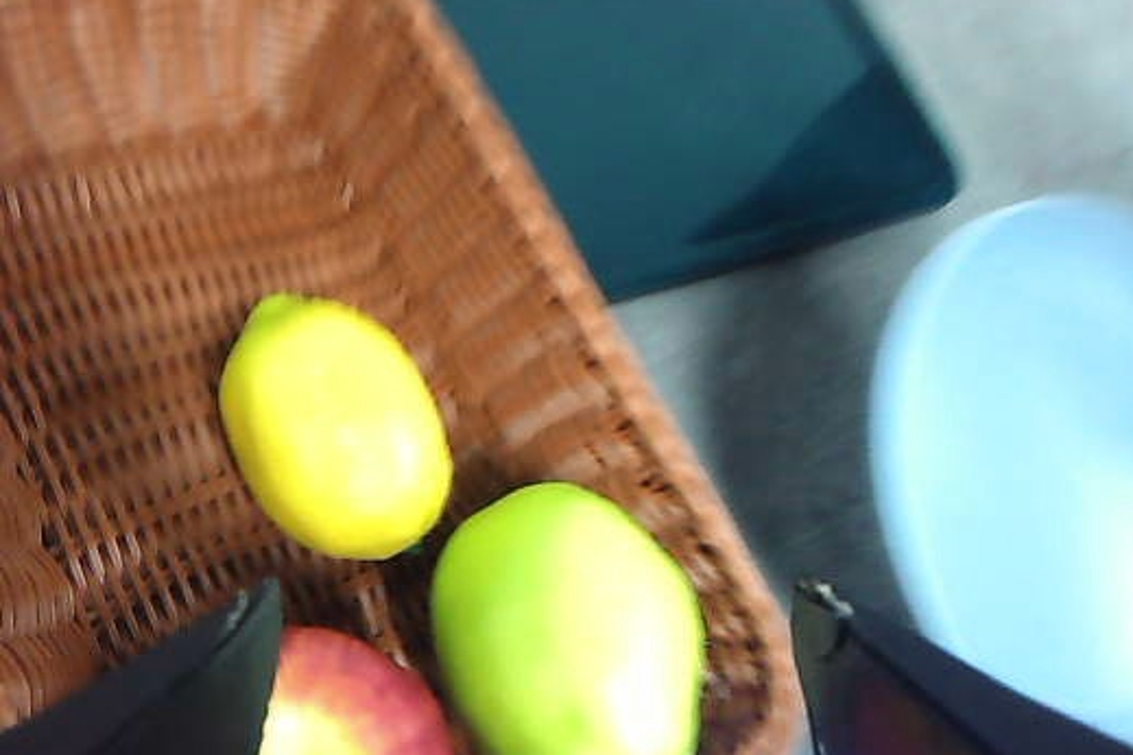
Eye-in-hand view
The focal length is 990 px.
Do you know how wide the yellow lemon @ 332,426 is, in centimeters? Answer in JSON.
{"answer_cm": 5}
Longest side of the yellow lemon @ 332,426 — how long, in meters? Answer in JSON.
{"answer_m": 0.08}
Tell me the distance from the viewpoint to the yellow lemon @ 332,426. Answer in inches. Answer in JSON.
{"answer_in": 10}
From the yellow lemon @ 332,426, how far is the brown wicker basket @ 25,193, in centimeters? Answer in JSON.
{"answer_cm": 13}
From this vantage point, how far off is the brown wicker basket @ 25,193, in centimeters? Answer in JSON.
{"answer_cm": 30}
